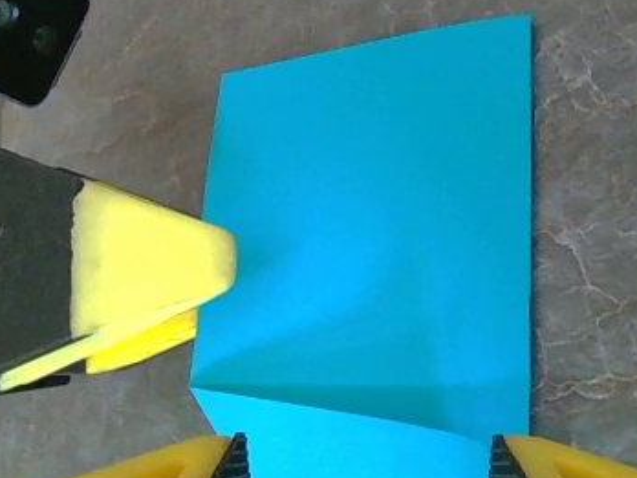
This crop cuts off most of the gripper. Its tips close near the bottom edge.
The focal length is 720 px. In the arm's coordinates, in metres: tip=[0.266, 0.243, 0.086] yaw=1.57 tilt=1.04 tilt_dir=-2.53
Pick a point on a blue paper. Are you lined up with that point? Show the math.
Blue paper: at (367, 345)
Spot straight below the gripper: (621, 460)
Offset right in the picture ≈ -0.060 m
Offset up in the picture ≈ 0.028 m
Picture right, in the arm's axes = (cos(yaw), sin(yaw)) = (cos(1.57), sin(1.57)) = (0.001, 1.000)
Picture up, in the arm's axes = (-sin(yaw), cos(yaw)) = (-1.000, 0.001)
Move = offset right × picture right + offset up × picture up = -0.060 × (0.001, 1.000) + 0.028 × (-1.000, 0.001) = (-0.028, -0.060) m
New position = tip + move = (0.266, 0.243) + (-0.028, -0.060) = (0.238, 0.183) m
Distance to move = √((-0.028)² + (-0.060)²) = 0.066 m
Lined up (within 0.02 m)? 0.066 ≥ 0.02, so no
